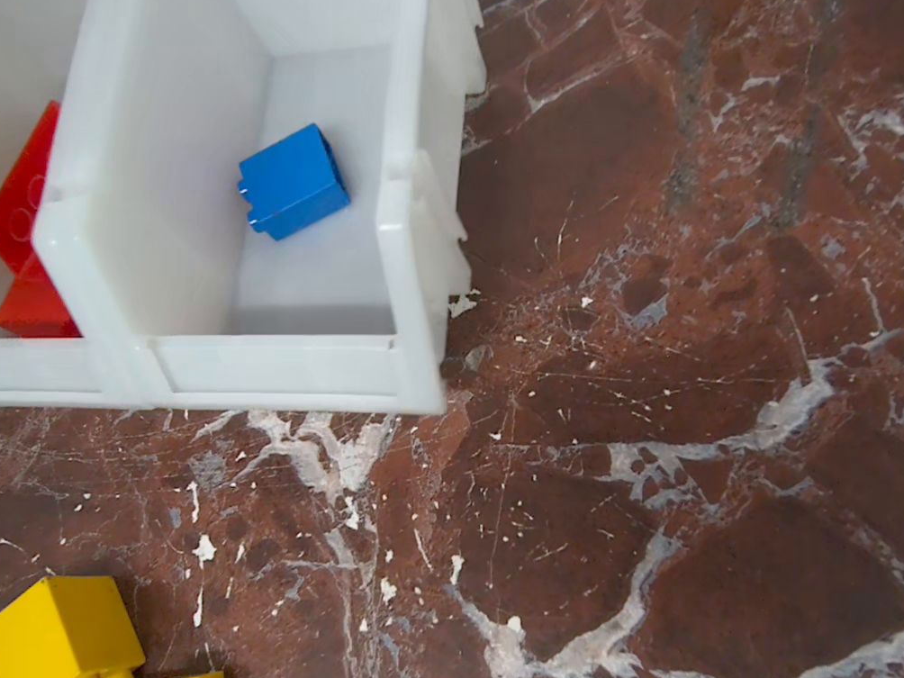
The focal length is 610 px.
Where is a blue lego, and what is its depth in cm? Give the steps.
Position in the image: (291, 178)
Edge pixels: (251, 204), (335, 162)
Span in pixels = sqrt((335 - 251)^2 + (204 - 162)^2) = 94 px
Physical span ≈ 4.1 cm
Distance = focal length * physical span / span in pixels = 610 * 4.1 / 94 = 26.6 cm
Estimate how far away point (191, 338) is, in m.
0.23
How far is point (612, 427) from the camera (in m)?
0.23
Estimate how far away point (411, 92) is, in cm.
20.5
